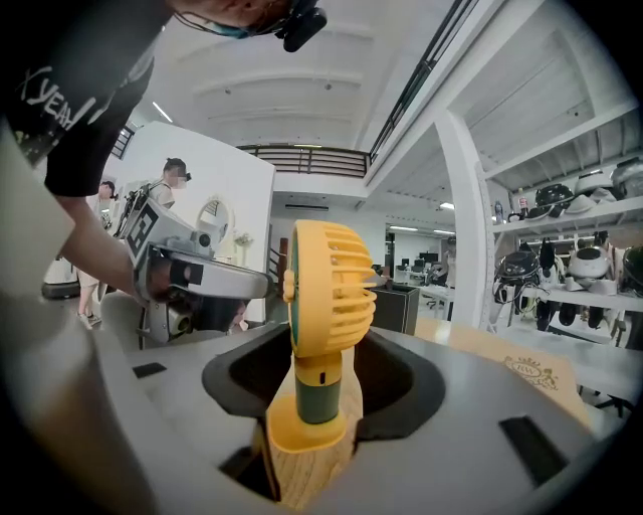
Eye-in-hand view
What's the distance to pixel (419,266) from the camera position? 4.90 m
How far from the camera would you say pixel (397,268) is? 4.96 m
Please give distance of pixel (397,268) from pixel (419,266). 0.87 m
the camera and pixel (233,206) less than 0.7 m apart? No
